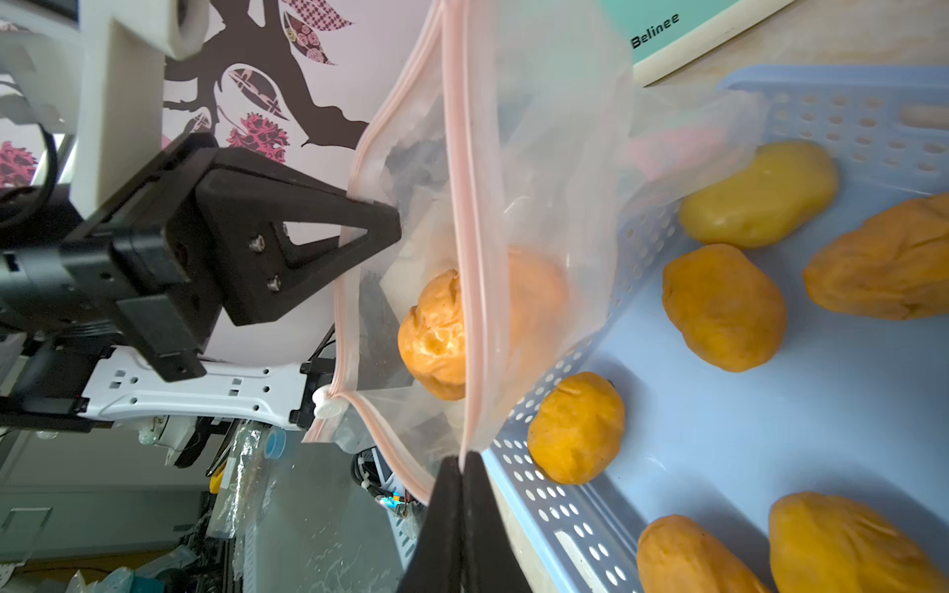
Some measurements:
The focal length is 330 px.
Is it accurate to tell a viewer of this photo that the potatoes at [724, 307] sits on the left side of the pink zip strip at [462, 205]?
no
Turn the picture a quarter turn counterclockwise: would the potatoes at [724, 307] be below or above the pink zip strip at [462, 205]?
above
